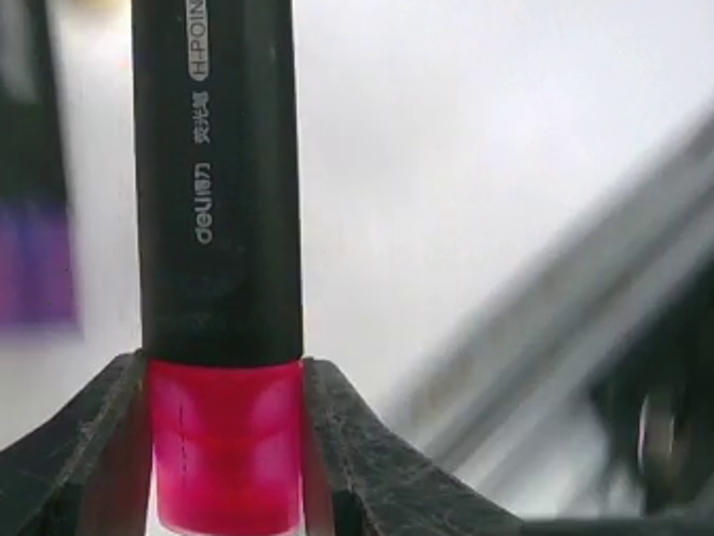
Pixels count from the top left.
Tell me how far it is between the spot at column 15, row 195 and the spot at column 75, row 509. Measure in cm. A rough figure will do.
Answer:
Around 14 cm.
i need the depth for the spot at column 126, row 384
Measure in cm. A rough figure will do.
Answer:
Estimated at 12 cm.
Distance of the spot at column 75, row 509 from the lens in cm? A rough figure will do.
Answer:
I'd say 8 cm.
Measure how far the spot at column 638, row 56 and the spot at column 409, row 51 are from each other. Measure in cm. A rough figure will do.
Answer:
Roughly 11 cm.
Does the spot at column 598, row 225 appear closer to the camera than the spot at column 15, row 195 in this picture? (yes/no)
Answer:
No.
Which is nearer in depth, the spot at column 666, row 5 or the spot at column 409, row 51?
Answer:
The spot at column 409, row 51.
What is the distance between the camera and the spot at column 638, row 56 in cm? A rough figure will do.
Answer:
The spot at column 638, row 56 sits about 35 cm away.
